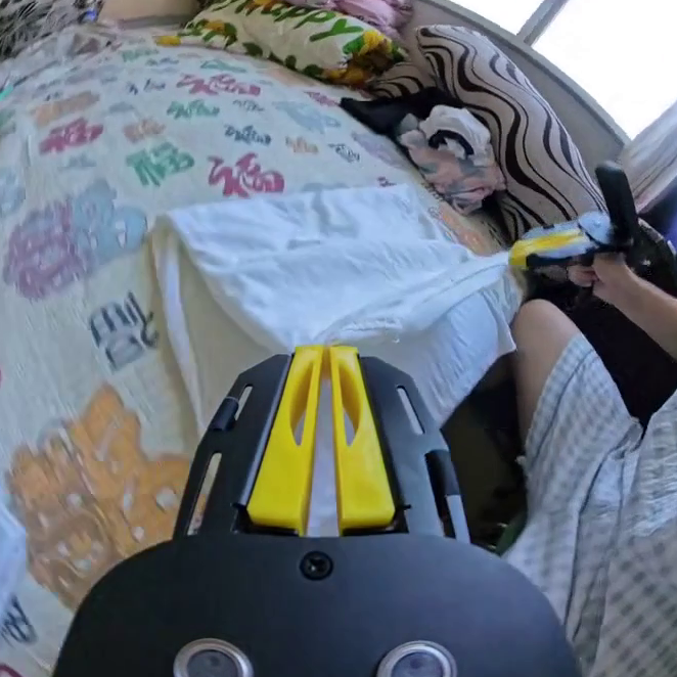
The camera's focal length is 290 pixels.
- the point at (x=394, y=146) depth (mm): 672
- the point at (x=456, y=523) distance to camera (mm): 58
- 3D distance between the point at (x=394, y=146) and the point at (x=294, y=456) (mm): 832
